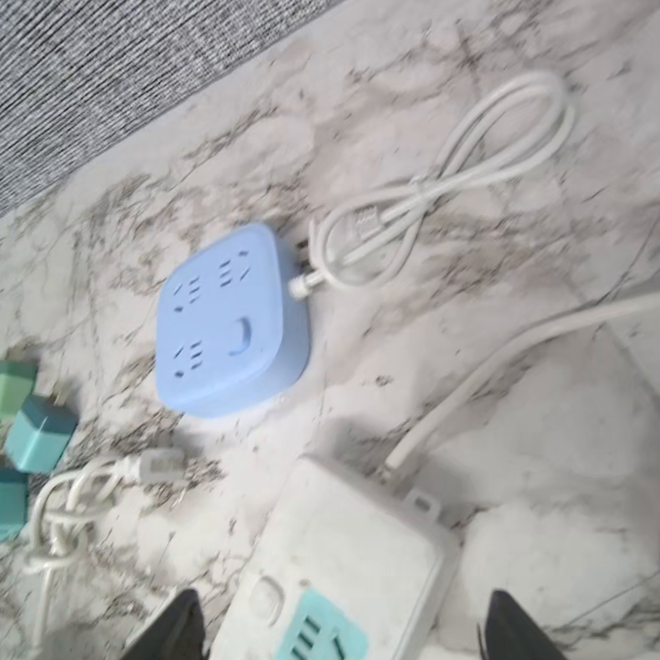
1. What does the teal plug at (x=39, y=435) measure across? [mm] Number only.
47
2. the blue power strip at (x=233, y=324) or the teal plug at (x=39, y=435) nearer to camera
blue power strip
